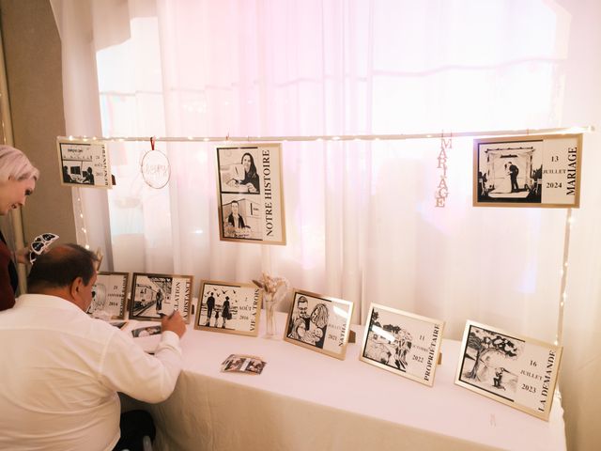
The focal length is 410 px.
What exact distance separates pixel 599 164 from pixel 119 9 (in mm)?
2215

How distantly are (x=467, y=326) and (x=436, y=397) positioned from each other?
247 millimetres

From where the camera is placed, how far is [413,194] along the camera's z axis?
1640 mm

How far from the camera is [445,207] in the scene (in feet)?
5.24

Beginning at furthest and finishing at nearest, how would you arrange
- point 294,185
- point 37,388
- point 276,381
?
1. point 294,185
2. point 276,381
3. point 37,388

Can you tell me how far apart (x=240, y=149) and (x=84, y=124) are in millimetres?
1167

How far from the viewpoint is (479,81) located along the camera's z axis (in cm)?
149

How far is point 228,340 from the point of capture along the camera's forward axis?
1.68 metres

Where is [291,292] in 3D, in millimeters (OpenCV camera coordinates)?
(-42, 316, 1937)

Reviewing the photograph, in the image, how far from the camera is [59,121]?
243 centimetres

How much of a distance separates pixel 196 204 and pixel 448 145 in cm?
121

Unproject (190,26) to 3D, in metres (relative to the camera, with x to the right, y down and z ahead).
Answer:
(-0.51, -0.92, 1.89)

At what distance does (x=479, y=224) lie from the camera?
5.13ft

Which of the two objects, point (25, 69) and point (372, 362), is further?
point (25, 69)

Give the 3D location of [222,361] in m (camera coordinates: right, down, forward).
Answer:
(-0.29, 0.50, 1.51)

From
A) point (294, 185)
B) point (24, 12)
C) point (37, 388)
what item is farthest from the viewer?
point (24, 12)

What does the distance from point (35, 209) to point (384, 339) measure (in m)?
2.33

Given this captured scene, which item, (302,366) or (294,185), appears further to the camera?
(294,185)

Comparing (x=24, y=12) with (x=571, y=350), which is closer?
(x=571, y=350)

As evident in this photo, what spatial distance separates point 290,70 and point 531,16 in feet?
2.97

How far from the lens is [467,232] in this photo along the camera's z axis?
1576 mm

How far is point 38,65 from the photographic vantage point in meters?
2.38

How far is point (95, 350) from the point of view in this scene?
3.70 feet
